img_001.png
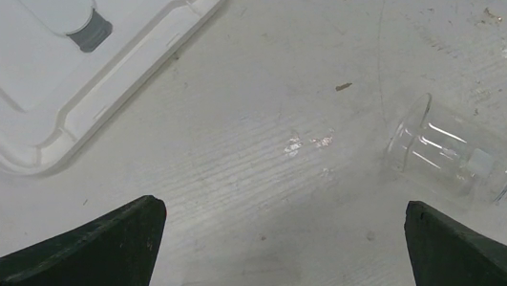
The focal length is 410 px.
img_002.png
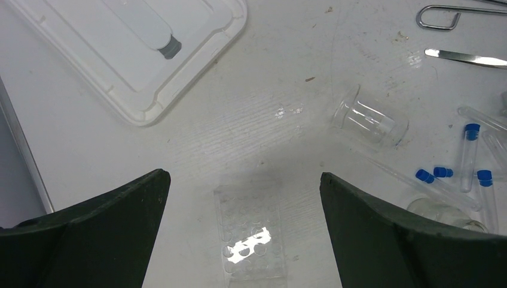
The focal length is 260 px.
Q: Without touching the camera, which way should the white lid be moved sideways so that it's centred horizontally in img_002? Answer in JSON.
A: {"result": "right"}
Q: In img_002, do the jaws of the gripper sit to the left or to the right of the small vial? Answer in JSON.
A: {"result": "left"}
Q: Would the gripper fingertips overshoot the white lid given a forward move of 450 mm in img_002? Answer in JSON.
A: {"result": true}
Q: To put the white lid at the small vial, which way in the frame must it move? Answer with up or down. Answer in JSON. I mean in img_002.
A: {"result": "down"}
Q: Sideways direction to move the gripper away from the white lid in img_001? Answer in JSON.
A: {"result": "right"}
